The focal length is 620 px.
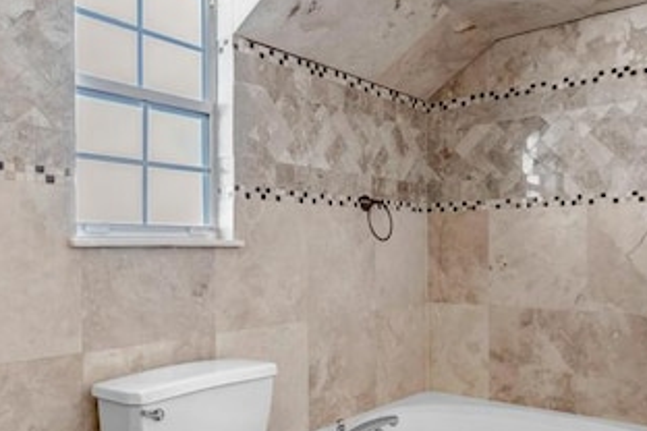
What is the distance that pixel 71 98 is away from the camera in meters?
1.84

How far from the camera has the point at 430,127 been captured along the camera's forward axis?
10.4 feet

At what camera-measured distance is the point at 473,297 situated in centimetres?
297

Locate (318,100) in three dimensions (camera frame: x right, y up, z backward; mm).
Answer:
(-19, 470, -2595)

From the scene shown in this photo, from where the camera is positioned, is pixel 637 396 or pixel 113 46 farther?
pixel 637 396

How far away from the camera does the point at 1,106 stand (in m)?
1.70

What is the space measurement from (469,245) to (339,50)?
3.70ft

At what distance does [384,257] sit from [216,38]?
1215 mm

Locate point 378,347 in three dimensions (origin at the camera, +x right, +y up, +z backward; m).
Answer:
(0.26, -0.61, -2.80)

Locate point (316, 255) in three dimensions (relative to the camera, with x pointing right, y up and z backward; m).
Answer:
(-0.03, -0.17, -2.54)

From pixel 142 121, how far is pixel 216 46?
1.38ft

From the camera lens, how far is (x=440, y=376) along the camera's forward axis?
3063 mm

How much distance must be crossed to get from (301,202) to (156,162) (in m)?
0.60

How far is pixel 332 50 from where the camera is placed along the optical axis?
8.46 ft

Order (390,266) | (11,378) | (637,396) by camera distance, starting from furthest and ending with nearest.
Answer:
(390,266)
(637,396)
(11,378)

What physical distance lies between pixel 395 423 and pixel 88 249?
1.46 meters

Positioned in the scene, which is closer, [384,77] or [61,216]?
[61,216]

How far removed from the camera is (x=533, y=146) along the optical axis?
2815 mm

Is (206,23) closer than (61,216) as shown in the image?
No

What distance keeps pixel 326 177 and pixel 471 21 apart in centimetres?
96

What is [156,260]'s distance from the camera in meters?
2.02

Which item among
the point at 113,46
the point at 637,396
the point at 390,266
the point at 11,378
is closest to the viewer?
the point at 11,378

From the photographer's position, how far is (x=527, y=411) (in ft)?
8.79
